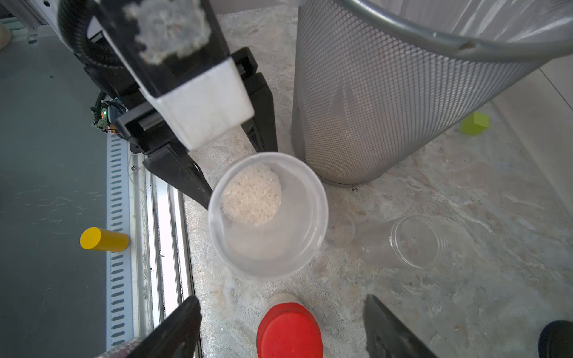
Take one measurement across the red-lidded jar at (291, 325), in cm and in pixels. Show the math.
Physical size ≈ 6.4 cm
Endpoints: (259, 325), (318, 325)
Size in pixels = 318 - 259 = 59 px
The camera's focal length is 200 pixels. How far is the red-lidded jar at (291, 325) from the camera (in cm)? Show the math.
Depth = focal length · physical size / size in pixels = 200 · 6.4 / 59 = 21.7 cm
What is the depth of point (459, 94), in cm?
16.2
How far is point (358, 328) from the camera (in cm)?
32.6
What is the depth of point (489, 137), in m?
0.446
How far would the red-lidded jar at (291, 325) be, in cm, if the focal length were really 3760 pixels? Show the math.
Depth = focal length · physical size / size in pixels = 3760 · 6.4 / 59 = 407.9 cm
